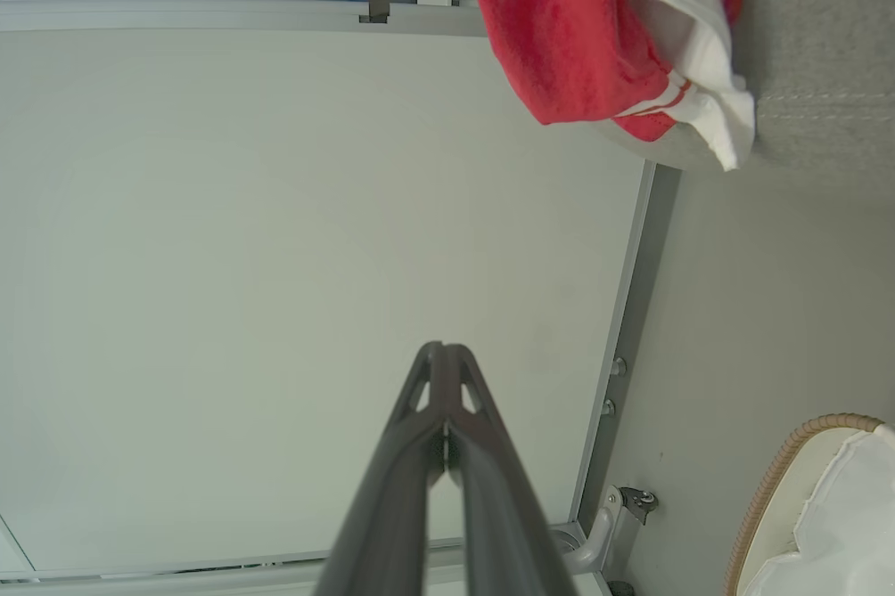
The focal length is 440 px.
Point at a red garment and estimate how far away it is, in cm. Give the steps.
Position in the image: (583, 65)
Opposite edges: (504, 70), (670, 70)
Size in pixels = 670 − 504 = 166 px
Physical size ≈ 7.5 cm
Distance = focal length × physical size / size in pixels = 440 × 7.5 / 166 = 19.9 cm
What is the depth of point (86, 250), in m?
0.654
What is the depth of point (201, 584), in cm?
99.3
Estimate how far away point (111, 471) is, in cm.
85.3
